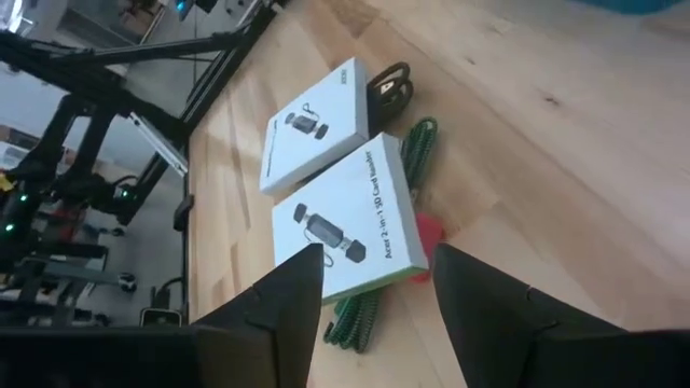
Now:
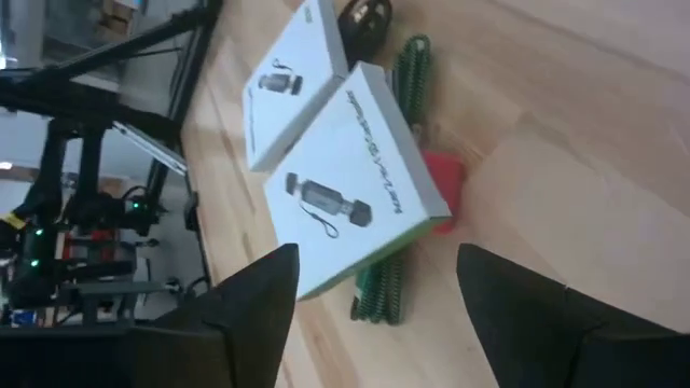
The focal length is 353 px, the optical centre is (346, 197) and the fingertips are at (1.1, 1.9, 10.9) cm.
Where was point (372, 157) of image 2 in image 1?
[375, 209]
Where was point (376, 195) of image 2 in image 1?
[372, 240]
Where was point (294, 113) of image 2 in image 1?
[314, 154]
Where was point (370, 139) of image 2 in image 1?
[376, 194]
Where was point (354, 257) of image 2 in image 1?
[341, 286]
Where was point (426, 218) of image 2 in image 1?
[409, 266]
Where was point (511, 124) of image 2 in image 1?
[488, 208]
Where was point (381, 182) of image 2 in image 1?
[379, 230]
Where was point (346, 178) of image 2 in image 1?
[350, 220]
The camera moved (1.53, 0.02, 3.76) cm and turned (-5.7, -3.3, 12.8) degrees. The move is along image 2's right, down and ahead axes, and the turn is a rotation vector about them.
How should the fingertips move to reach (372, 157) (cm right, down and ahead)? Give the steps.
In image 1: (375, 209)
Lens distortion: small
Without the rotation = (375, 209) rotated by (5.7, 3.3, -12.8) degrees = (394, 165)
Disparity in x = 394 - 372 = 22 px
Pixels from centre = 394 - 346 = 48 px
Depth = (focal length * move right - pixels from centre * move ahead) / disparity = (353 * 1.53 - 48 * 3.76) / 22 = (540.09 - 180.48) / 22 = 359.61 / 22 = 16.3 cm
Right of the camera = (x - centre x) * depth / focal length = (372 - 346) * 16.3 / 353 = 1.2 cm
Down from the camera = (y - centre y) * depth / focal length = (157 - 197) * 16.3 / 353 = -1.8 cm
Offset = (right, down, depth) - fingertips = (1.2, -1.8, 16.3) - (1.1, 1.9, 10.9) = (0.1, -3.7, 5.4) cm
Between the fingers? no
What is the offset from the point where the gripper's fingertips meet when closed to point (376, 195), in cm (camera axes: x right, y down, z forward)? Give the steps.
In image 1: (372, 240)
Lens distortion: small
Without the rotation = (372, 240) rotated by (5.7, 3.3, -12.8) degrees = (397, 196)
Disparity in x = 397 - 376 = 21 px
Pixels from centre = 397 - 346 = 51 px
Depth = (focal length * move right - pixels from centre * move ahead) / disparity = (353 * 1.53 - 51 * 3.76) / 21 = (540.09 - 191.76) / 21 = 348.33 / 21 = 16.6 cm
Right of the camera = (x - centre x) * depth / focal length = (376 - 346) * 16.6 / 353 = 1.4 cm
Down from the camera = (y - centre y) * depth / focal length = (195 - 197) * 16.6 / 353 = -0.1 cm
Offset = (right, down, depth) - fingertips = (1.4, -0.1, 16.6) - (1.1, 1.9, 10.9) = (0.3, -2.0, 5.7) cm
Between the fingers? no
